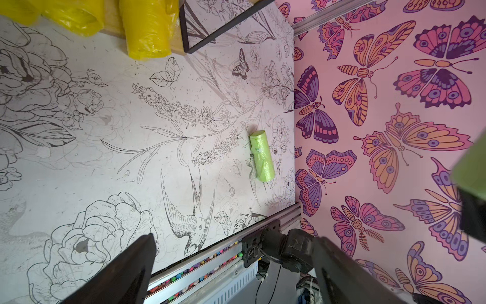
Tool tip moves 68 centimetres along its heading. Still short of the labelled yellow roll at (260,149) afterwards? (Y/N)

N

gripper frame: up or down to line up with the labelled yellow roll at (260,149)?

Down

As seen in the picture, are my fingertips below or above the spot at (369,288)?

Above

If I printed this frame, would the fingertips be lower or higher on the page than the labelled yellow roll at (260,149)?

Lower

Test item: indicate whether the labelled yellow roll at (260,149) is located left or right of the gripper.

Right

